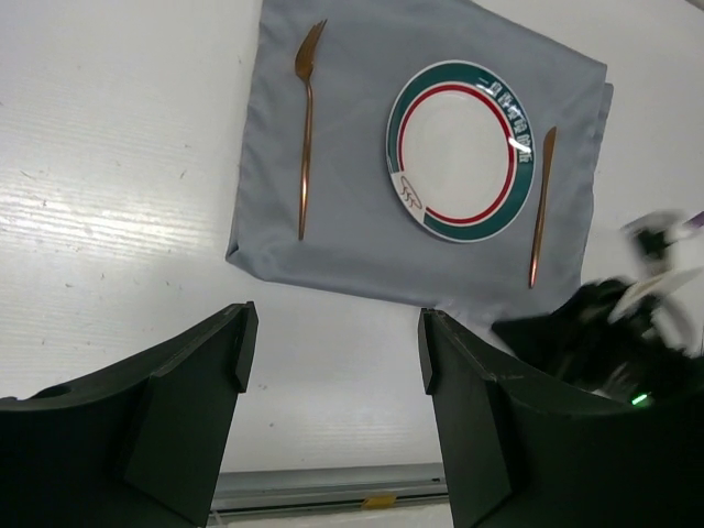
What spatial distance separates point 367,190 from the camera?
1.489 ft

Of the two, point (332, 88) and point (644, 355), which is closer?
point (644, 355)

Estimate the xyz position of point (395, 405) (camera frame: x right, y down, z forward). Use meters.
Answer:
(0.048, 0.152, 0.478)

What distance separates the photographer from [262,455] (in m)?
0.42

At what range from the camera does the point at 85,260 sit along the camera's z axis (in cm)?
35.8

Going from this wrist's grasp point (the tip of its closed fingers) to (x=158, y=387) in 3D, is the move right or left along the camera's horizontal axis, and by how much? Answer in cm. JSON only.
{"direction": "left", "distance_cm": 3.1}

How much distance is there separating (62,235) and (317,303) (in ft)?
0.75

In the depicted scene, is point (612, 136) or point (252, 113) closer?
point (252, 113)

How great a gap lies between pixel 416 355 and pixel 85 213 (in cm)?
35.2

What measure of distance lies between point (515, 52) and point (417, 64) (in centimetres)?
14.4

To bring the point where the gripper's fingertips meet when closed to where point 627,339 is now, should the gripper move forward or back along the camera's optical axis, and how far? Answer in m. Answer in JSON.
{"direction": "forward", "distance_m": 0.151}

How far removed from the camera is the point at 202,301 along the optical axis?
0.40 meters

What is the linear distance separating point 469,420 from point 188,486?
6.6 cm

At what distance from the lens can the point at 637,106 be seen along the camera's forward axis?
0.62m

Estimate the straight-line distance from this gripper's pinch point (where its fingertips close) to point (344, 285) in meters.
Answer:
0.29

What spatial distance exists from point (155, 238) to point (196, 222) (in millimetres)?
37

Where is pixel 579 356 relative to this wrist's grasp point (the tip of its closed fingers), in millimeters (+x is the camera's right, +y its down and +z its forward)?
(174, 49, 168)

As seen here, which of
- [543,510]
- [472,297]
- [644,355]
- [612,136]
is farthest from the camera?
[612,136]

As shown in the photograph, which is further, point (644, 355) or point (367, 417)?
point (367, 417)

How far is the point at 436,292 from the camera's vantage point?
48.7 centimetres

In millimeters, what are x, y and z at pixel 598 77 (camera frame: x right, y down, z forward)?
(338, -260, 584)

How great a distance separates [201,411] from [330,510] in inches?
15.83

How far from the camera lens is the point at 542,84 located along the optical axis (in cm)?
54.4

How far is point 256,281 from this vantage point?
41.4 cm

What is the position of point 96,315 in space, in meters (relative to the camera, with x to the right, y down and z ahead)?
(-0.216, 0.040, 0.362)

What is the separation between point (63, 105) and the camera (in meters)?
0.35

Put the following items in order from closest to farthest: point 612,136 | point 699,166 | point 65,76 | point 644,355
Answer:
point 644,355 → point 65,76 → point 612,136 → point 699,166
